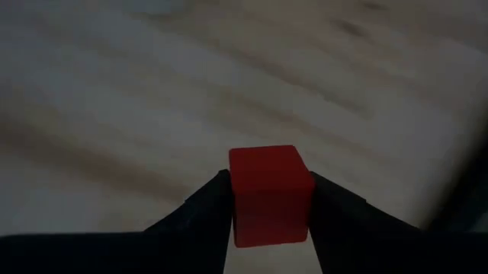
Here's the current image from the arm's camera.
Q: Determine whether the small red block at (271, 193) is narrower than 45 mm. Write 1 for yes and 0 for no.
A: 1
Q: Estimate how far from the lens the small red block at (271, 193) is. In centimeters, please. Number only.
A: 8.9
